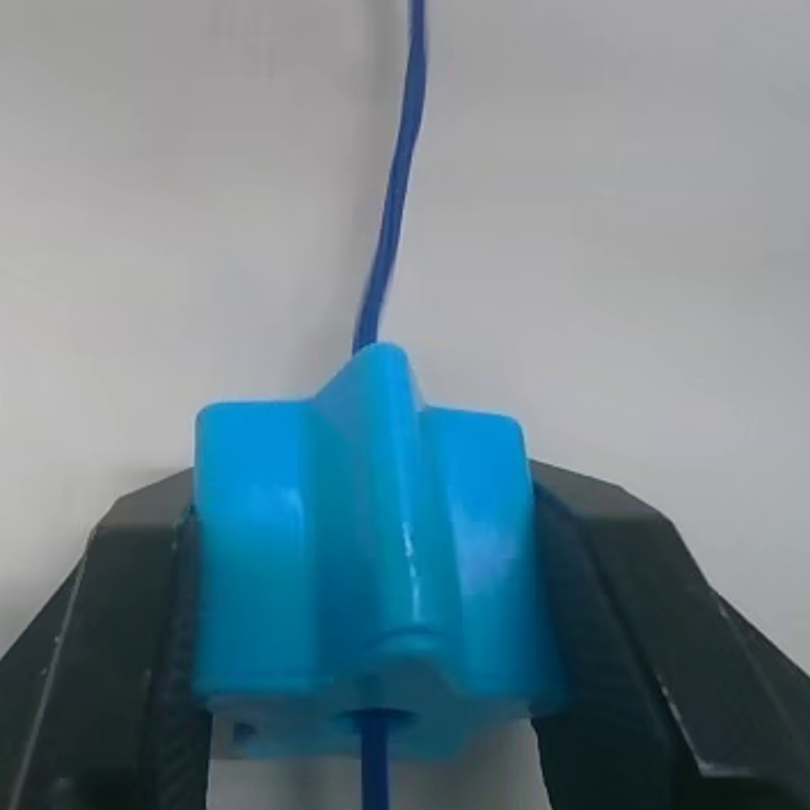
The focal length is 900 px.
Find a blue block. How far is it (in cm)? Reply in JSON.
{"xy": [367, 570], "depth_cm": 7.1}
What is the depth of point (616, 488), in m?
0.08
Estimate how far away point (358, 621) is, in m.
0.07
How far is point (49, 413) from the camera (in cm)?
10.8
